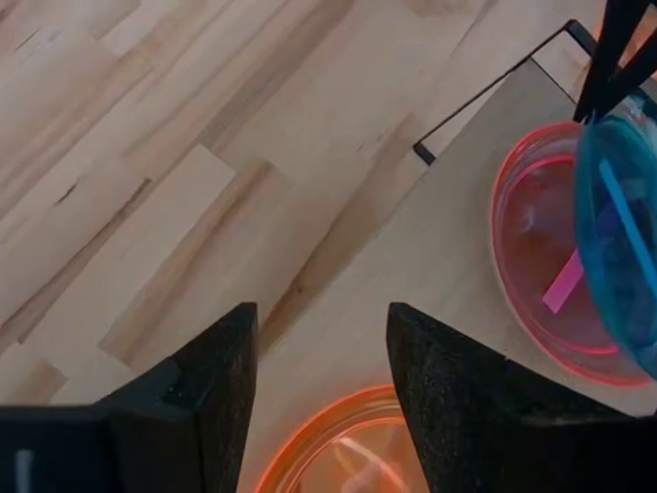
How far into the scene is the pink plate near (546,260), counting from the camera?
10.8 inches
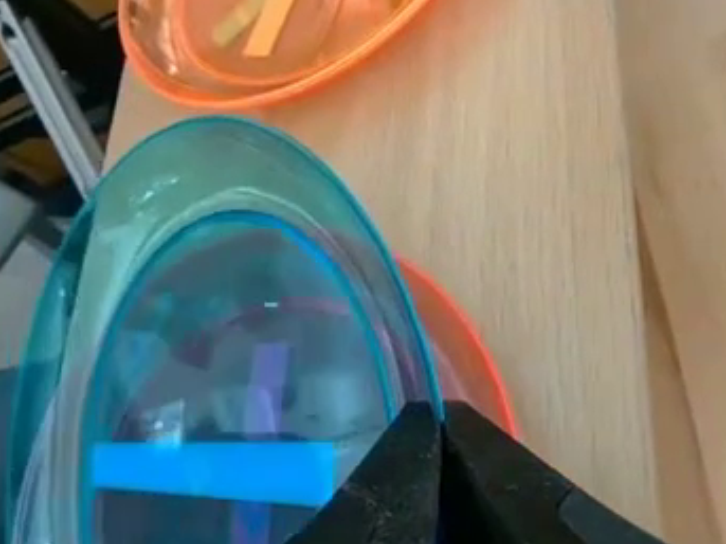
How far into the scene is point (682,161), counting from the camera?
12.7 inches
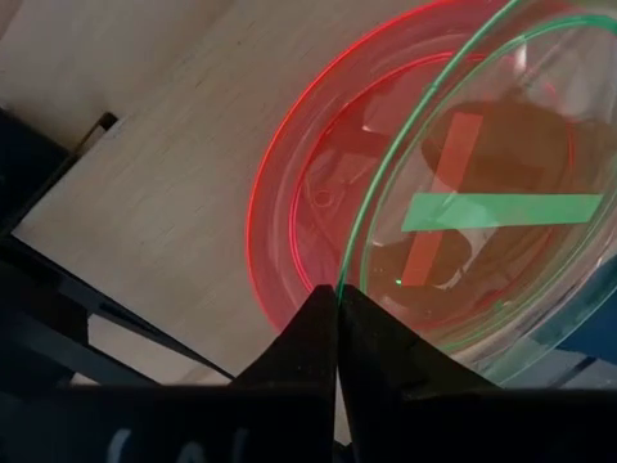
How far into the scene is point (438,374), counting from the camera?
2.4 inches
